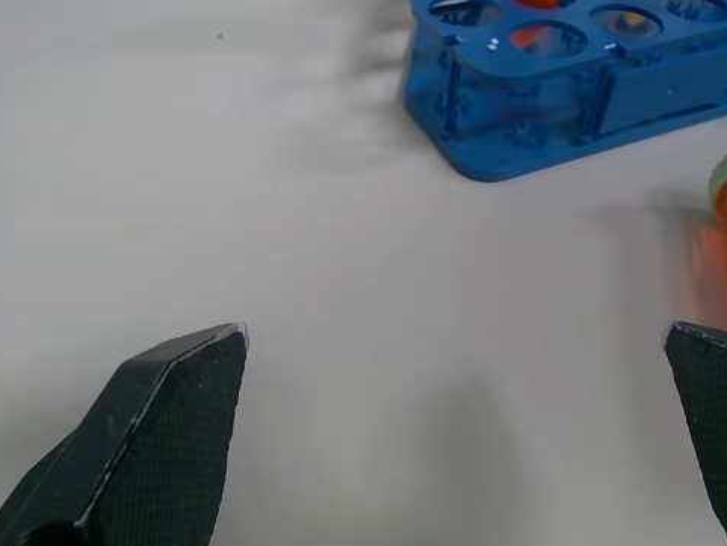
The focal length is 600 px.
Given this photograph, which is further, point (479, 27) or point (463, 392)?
point (479, 27)

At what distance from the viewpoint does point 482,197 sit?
0.772 feet

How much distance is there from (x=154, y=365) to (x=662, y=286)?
0.18 m

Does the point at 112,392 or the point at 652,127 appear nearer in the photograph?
the point at 112,392

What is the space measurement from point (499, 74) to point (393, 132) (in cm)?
6.4

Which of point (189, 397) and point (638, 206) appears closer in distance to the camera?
point (189, 397)

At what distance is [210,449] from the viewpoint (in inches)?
3.33

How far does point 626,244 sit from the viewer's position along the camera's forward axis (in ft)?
0.71

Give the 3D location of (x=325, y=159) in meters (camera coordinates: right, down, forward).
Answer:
(-0.015, -0.047, 0.252)

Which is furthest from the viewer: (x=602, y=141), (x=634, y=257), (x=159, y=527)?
(x=602, y=141)

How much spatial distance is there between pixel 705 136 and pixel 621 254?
0.311ft

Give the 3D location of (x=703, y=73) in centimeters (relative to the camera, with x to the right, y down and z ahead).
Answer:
(14.3, -8.5, 24.5)

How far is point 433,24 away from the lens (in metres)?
0.23

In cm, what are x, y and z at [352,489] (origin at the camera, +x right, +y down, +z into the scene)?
(-0.3, 5.3, 14.6)

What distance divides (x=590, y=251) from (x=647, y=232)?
27mm

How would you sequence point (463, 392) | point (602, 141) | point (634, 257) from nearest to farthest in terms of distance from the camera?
point (463, 392) < point (634, 257) < point (602, 141)

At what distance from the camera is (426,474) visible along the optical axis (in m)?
0.15

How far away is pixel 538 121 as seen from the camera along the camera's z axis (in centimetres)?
24.4

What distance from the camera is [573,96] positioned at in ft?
0.78

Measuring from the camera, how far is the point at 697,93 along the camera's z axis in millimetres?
253

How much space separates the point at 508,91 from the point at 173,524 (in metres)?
0.21

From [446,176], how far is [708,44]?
120mm

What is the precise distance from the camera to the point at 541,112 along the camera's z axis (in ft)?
0.79
